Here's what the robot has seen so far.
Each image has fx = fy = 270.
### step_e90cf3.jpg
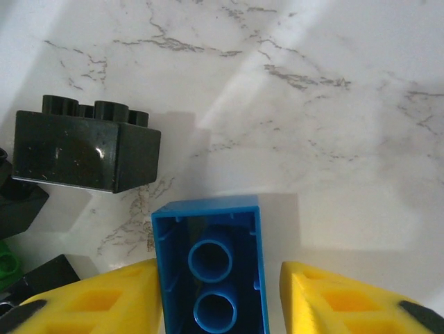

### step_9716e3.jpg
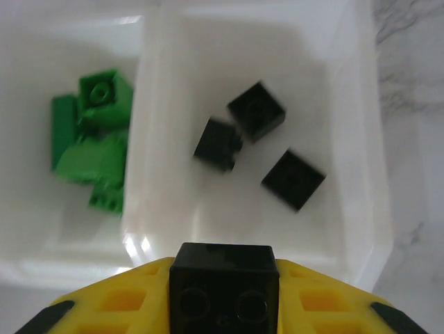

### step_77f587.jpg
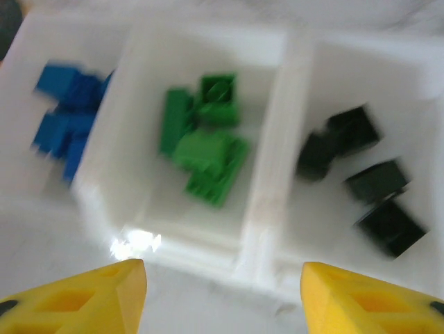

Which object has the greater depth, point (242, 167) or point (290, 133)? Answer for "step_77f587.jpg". point (242, 167)
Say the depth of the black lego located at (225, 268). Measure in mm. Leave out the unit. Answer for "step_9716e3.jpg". 75
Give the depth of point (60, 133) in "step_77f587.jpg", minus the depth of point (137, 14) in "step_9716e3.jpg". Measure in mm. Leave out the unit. 87
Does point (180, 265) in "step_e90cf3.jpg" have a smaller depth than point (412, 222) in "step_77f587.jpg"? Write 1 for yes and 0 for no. 1
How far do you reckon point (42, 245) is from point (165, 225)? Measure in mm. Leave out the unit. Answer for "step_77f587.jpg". 129
